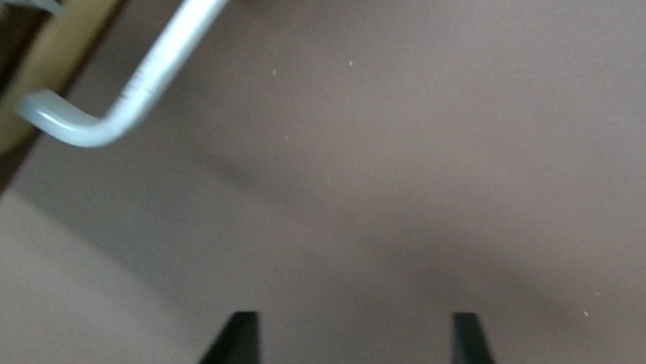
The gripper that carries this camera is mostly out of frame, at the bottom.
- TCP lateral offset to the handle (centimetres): 10 to the left
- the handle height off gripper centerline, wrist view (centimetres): 7 up
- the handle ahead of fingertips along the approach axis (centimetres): 2
